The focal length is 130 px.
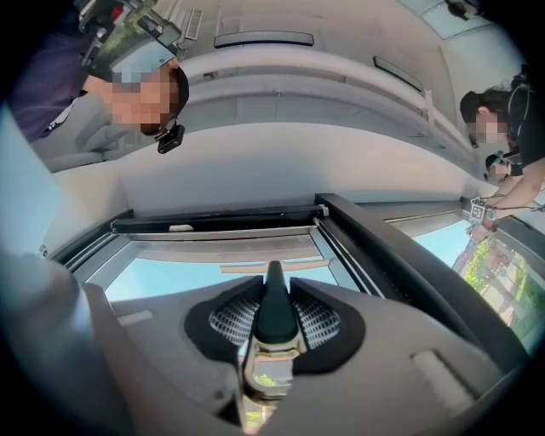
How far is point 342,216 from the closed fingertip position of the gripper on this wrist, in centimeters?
24.5

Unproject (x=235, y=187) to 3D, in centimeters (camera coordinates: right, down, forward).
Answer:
(-12.5, -9.8, 40.9)

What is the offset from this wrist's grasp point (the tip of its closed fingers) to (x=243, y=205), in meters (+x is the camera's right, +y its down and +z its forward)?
(-0.097, -0.094, 0.329)

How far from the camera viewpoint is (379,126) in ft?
1.099

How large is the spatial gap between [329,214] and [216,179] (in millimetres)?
362

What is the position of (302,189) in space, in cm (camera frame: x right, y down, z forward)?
(9.8, -9.5, 42.4)

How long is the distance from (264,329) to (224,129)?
17.81 inches

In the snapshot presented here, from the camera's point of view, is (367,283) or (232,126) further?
(232,126)

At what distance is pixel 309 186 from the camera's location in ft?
1.382

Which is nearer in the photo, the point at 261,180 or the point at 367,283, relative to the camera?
the point at 367,283

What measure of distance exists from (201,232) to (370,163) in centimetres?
60.7

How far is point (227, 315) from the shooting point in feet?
0.212

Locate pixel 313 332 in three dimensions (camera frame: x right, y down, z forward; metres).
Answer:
(0.028, 0.081, 0.071)

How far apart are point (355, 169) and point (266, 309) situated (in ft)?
1.627

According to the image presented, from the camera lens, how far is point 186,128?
1.049 feet

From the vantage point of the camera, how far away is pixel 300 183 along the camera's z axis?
0.415 m

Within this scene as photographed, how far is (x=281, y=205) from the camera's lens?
17.37 inches

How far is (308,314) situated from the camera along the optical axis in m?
0.079

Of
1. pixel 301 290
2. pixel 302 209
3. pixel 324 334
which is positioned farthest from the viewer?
pixel 302 209

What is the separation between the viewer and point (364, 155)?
380mm

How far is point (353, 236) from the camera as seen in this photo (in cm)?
23.3

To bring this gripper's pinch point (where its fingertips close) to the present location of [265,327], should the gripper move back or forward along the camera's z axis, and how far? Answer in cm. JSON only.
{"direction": "back", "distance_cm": 3.5}

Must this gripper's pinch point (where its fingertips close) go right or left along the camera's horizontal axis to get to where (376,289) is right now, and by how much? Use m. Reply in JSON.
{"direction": "right", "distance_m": 0.143}

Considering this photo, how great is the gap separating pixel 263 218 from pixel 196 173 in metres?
0.281

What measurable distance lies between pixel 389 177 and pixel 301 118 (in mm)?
421

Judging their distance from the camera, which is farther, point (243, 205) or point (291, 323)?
point (243, 205)

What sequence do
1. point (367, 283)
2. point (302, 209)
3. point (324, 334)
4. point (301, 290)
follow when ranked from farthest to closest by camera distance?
point (302, 209) > point (367, 283) > point (301, 290) > point (324, 334)
